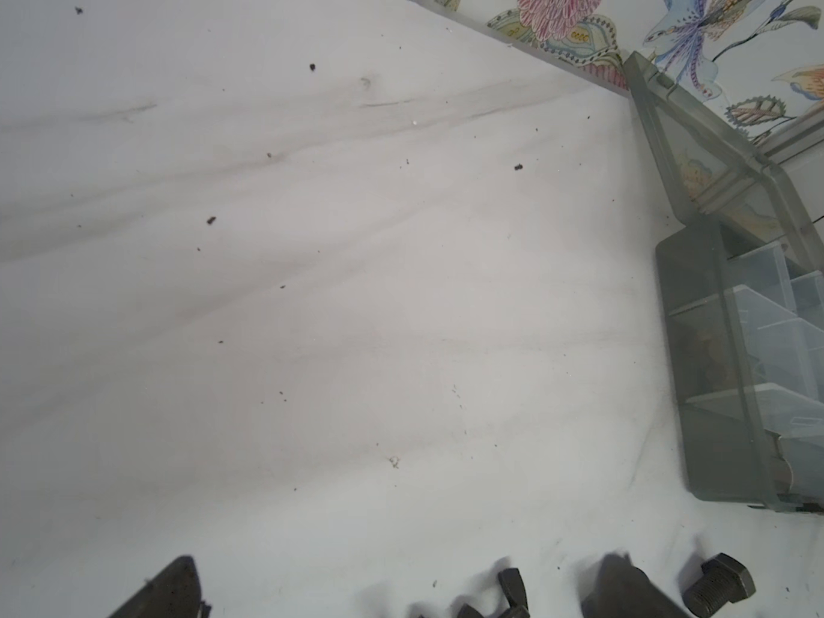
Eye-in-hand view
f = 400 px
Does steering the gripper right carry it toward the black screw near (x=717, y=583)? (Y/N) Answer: Y
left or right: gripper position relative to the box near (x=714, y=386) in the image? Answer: left
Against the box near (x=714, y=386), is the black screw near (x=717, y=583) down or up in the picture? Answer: down
